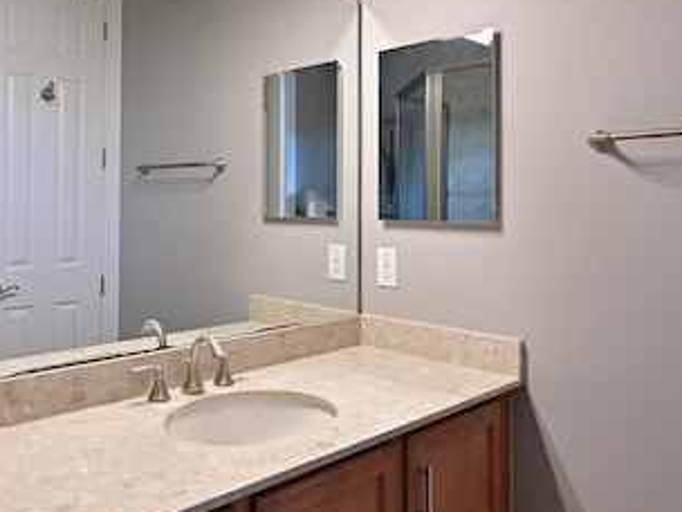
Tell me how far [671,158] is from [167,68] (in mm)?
1220

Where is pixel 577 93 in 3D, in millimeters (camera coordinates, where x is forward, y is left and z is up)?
(1618, -572, 399)

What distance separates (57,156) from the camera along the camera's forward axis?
144cm

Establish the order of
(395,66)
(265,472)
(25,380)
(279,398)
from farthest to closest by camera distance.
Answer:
(395,66) → (279,398) → (25,380) → (265,472)

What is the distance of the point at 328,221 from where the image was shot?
2.07 metres

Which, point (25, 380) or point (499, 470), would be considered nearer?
point (25, 380)

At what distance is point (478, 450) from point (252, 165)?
0.99 metres

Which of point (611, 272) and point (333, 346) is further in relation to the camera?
point (333, 346)

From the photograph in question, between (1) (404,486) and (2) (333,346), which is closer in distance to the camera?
(1) (404,486)

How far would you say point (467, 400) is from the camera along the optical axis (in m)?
1.56

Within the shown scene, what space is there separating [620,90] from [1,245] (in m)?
1.43

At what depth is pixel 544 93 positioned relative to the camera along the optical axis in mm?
1674

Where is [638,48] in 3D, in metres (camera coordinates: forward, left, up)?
(1.52, -0.67, 0.48)

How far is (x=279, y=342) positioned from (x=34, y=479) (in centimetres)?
88

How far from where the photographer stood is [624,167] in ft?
5.10

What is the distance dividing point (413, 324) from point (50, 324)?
1011 millimetres

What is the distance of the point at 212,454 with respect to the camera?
1.20 metres

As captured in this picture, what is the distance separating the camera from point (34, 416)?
1.36m

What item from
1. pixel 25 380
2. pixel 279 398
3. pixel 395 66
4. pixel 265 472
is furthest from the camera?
pixel 395 66

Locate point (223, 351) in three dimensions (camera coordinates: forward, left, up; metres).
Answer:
(1.65, 0.30, -0.24)

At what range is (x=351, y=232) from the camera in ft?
6.84

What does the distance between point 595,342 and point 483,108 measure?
664 mm

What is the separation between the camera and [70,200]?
4.83 ft
